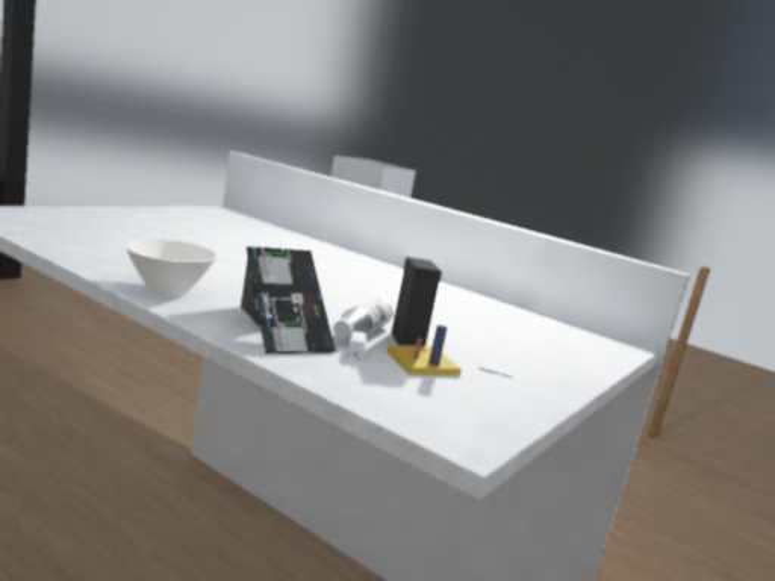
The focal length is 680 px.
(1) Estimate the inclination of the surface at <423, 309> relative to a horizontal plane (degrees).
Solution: 90
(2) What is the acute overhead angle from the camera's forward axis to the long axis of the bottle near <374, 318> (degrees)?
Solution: 21
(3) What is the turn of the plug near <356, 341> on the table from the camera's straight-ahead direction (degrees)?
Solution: 3
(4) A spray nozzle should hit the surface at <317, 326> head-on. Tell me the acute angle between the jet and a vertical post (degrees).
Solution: 41
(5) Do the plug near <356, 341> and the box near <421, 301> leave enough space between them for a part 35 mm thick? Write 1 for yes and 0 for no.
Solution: 1
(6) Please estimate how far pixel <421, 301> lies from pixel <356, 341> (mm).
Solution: 139
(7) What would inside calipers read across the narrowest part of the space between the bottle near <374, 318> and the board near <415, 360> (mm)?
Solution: 43
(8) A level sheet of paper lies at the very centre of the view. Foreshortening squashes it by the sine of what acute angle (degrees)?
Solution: 14
